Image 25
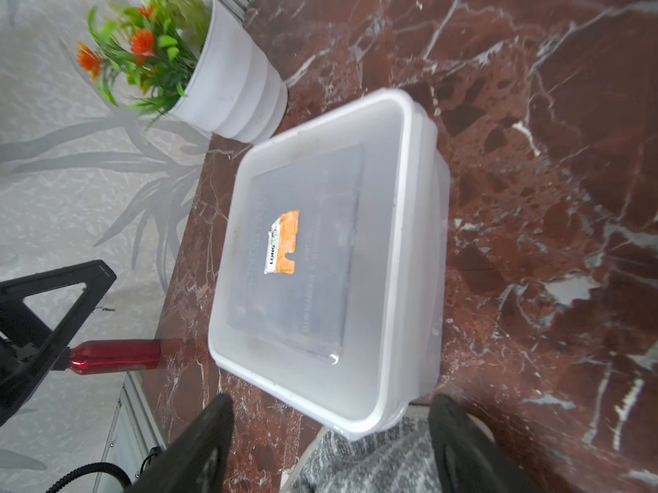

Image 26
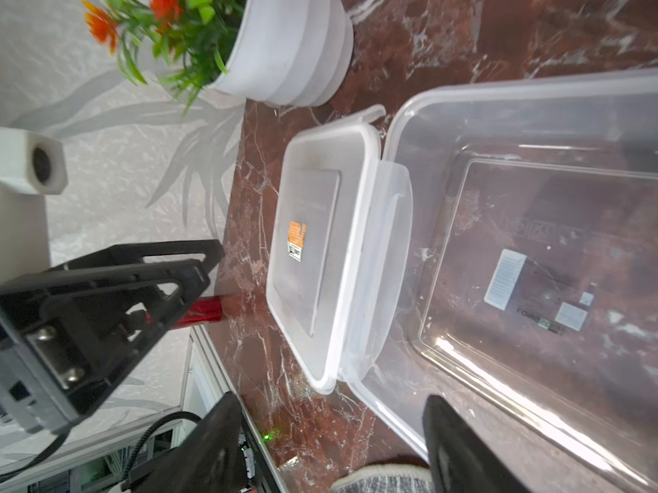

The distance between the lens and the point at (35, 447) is fifty-three centimetres.
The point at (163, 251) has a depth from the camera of twenty-two centimetres.
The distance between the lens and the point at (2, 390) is twelve centimetres.
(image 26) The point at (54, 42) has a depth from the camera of thirty-five centimetres.
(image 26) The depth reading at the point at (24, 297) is twelve centimetres.
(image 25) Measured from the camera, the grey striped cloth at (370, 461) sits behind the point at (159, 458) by nine centimetres.
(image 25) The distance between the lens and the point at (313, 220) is seventeen centimetres.
